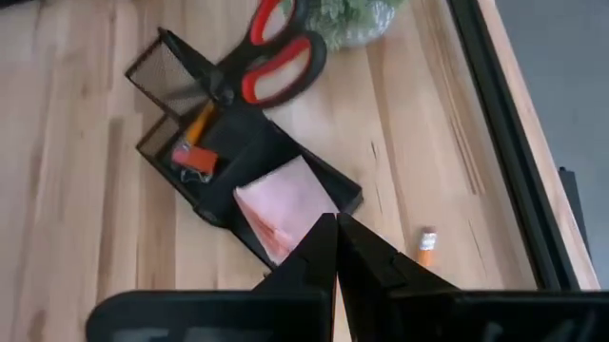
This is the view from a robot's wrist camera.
Find the distance between pixel column 78, row 172 and the camera.
a) 21.4 inches
b) 13.7 inches
c) 8.8 inches
d) 33.4 inches
b) 13.7 inches
is pixel column 46, row 28 behind pixel column 574, row 141 depth-wise
a) Yes
b) No
a) Yes
Depth ordering question: pixel column 217, row 192 in front of pixel column 65, row 217 relative to the camera?
a) No
b) Yes
b) Yes
